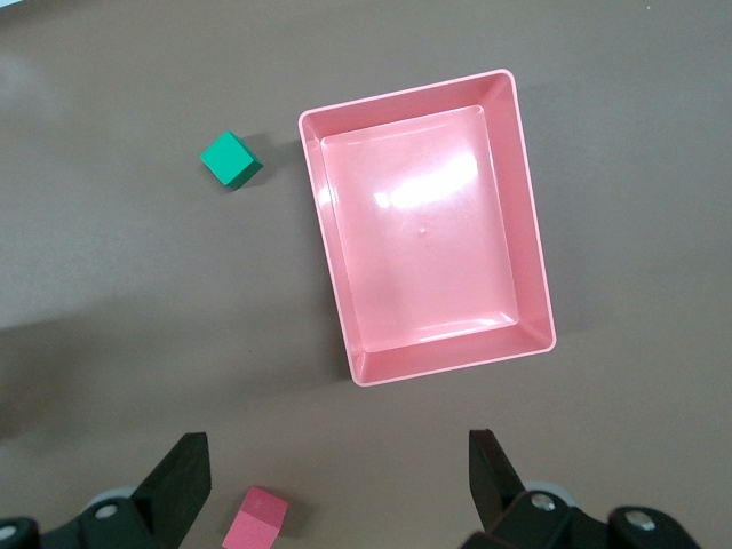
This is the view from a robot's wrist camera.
How far is the spot at pixel (602, 236) from me, looking through this camera? Answer: The spot at pixel (602, 236) sits about 58.9 centimetres away.
Is the camera more than 130 centimetres away from the spot at pixel (135, 407)? True or false? Answer: False
Work out how far the spot at pixel (547, 356) is from the spot at pixel (135, 407). Answer: Roughly 58.9 centimetres.
how far is the spot at pixel (419, 240) from the spot at pixel (629, 368) in real life Answer: roughly 34.4 centimetres
